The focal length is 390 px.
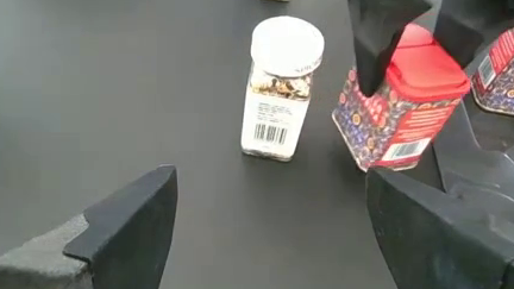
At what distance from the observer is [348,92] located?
277 mm

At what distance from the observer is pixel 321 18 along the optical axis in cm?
43.0

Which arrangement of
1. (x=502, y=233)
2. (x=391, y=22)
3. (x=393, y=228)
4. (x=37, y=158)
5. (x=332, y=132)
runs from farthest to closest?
(x=332, y=132), (x=37, y=158), (x=391, y=22), (x=393, y=228), (x=502, y=233)

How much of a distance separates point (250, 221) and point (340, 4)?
0.297m

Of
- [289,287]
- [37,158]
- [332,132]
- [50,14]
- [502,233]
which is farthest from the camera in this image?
[50,14]

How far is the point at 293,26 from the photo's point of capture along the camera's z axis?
24.6 centimetres

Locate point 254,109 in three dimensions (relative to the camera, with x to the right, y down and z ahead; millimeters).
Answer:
(-2, -25, 266)

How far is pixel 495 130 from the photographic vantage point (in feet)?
1.160

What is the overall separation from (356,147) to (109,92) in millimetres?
216

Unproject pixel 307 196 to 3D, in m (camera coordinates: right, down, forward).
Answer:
(0.038, 0.039, 0.297)

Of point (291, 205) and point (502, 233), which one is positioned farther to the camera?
point (291, 205)

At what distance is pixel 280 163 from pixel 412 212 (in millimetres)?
227

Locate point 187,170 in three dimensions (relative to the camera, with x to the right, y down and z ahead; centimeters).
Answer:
(-5.4, 2.0, 29.9)

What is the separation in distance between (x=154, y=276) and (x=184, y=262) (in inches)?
7.02

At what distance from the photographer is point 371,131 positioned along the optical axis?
0.854 ft

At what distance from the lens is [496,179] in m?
0.324

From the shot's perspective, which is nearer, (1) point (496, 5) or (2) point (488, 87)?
(1) point (496, 5)

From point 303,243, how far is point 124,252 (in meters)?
0.219

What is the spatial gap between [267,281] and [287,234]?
36 mm

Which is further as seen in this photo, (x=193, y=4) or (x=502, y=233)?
(x=193, y=4)

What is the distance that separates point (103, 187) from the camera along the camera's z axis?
0.928 feet

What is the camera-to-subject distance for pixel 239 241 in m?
0.271

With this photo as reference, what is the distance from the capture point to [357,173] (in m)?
0.314
